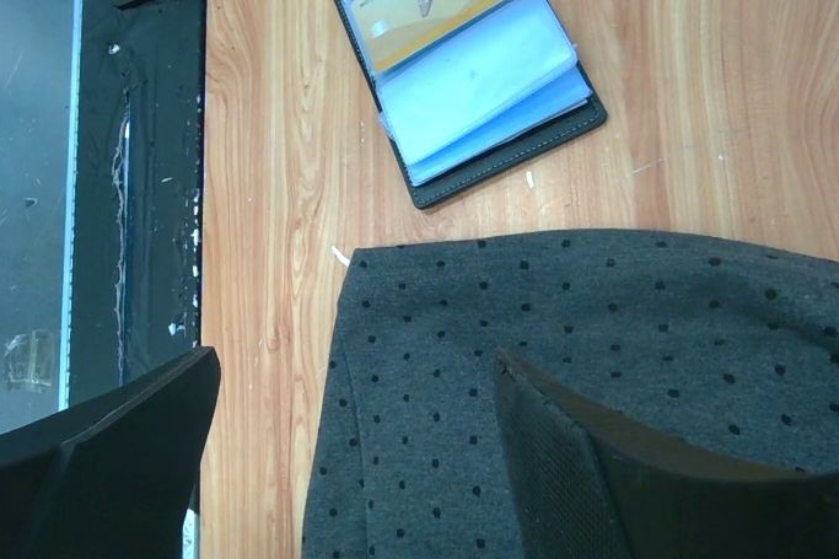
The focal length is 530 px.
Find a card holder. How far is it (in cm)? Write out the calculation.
Location: (503, 135)
Opposite edges: (377, 105), (562, 32)
Size in pixels = √((562 − 377)² + (105 − 32)²) = 199 px
Physical size ≈ 9.8 cm
Depth = focal length × physical size ÷ size in pixels = 530 × 9.8 ÷ 199 = 26.1 cm
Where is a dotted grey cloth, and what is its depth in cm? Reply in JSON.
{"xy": [724, 337], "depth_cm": 22.1}
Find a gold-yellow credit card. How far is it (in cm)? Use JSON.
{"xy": [402, 25], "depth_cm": 29.2}
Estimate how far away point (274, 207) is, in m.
0.332
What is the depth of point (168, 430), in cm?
11.6
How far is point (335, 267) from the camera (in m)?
0.311
